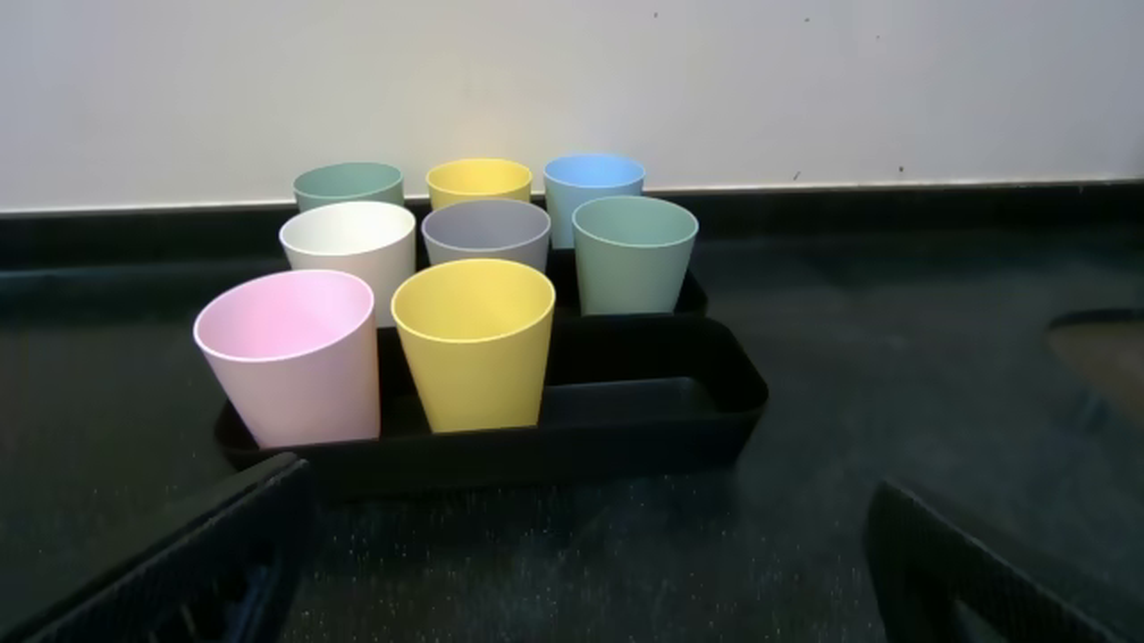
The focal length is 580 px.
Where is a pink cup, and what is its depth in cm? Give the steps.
Position in the image: (288, 329)
Edges: (279, 274), (294, 443)
Span in the image = sqrt((294 - 279)^2 + (443 - 274)^2) = 170 px
Real span: about 8.1 cm
Depth = focal length * real span / span in the image = 580 * 8.1 / 170 = 27.6 cm
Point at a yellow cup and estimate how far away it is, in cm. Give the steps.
Position in the image: (471, 306)
Edges: (470, 259), (483, 426)
Span in the image = sqrt((483 - 470)^2 + (426 - 259)^2) = 168 px
Real span: about 8.4 cm
Depth = focal length * real span / span in the image = 580 * 8.4 / 168 = 29.0 cm
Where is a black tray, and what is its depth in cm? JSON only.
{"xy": [653, 383], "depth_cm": 35.4}
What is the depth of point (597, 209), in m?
0.361
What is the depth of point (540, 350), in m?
0.264
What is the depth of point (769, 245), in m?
0.509
